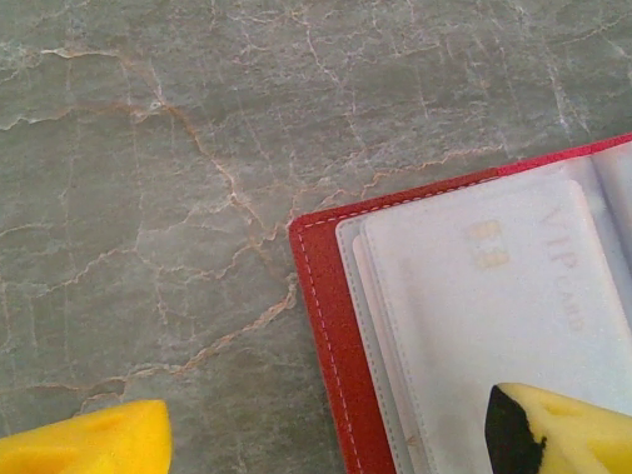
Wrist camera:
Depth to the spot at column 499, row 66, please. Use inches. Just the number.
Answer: 5.4
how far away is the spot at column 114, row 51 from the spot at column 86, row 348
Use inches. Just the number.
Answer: 3.4
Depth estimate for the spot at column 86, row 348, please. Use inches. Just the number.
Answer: 5.4
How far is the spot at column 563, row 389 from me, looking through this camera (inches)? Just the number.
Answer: 4.7
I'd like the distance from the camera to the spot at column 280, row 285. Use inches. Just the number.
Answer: 5.3
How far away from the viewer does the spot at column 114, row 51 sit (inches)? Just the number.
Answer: 5.8
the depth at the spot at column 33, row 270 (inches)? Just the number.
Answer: 5.6
